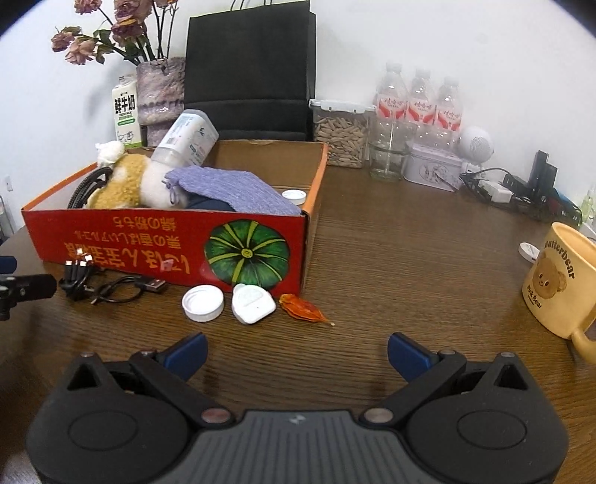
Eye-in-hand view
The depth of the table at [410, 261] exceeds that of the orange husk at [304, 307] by 0.069m.
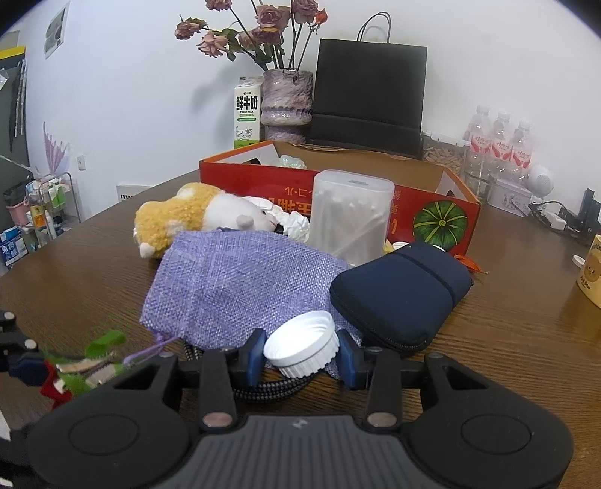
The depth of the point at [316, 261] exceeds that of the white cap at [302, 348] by 0.075m.
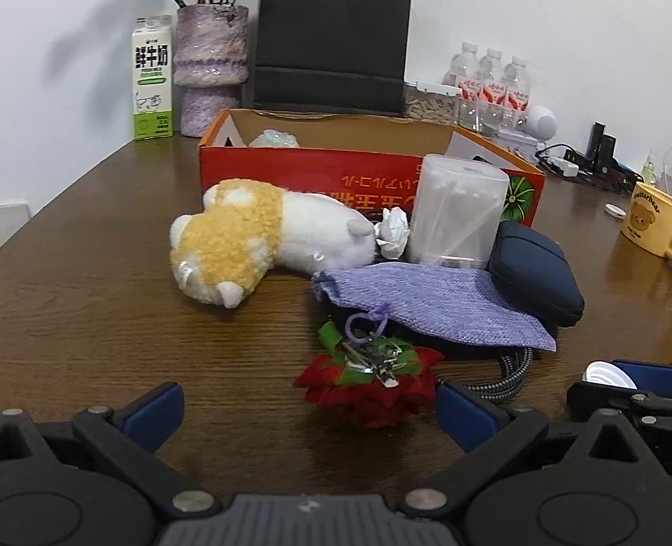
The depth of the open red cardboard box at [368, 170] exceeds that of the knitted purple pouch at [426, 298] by 0.105m.
